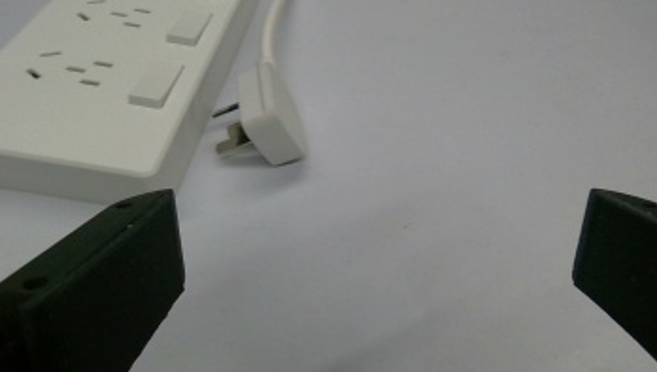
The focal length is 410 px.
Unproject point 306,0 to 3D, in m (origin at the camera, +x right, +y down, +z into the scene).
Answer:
(-0.014, -0.122, 0.276)

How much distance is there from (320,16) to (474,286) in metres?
0.193

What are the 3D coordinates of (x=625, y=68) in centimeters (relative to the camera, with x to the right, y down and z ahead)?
(20.8, -8.2, 27.6)

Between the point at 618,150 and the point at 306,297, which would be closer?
the point at 306,297

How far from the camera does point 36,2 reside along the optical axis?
0.245 meters

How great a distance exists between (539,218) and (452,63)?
11.5cm

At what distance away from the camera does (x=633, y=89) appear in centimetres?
26.2

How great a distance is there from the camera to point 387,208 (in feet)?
0.603

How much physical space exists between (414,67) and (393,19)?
0.049m

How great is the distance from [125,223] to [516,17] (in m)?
0.310

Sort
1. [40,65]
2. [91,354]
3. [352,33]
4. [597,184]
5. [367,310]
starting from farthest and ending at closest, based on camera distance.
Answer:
[352,33] → [597,184] → [40,65] → [367,310] → [91,354]

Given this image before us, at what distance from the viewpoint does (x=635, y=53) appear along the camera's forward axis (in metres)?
0.290

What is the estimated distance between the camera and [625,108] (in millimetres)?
249

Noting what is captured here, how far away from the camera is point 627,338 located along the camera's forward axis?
158mm

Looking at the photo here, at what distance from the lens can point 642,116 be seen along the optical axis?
0.247 m

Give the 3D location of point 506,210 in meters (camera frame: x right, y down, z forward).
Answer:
(0.085, 0.012, 0.190)

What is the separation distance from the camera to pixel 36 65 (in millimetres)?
182

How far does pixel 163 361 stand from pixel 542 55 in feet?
0.928

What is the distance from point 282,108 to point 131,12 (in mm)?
102

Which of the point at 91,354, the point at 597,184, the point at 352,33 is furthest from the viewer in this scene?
the point at 352,33

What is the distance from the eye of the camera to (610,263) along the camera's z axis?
8.0cm

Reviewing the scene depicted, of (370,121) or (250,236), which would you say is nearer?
(250,236)
